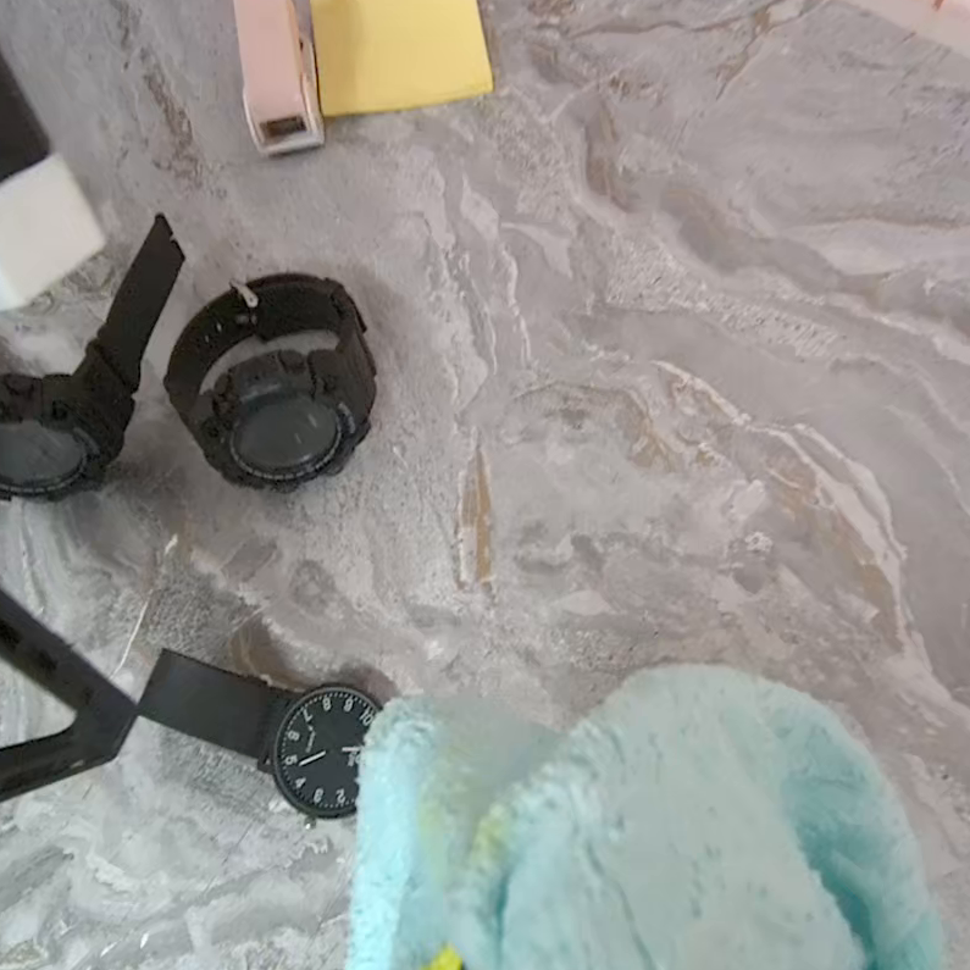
If the photo were read like a map with north at the top, which of the black watch at (281,415) or the dial at (321,731) would be further south?
The dial
Moving the watch strap at (199,700) away from the photo's centre by pulling: which side is the puller on, right or left?
Left
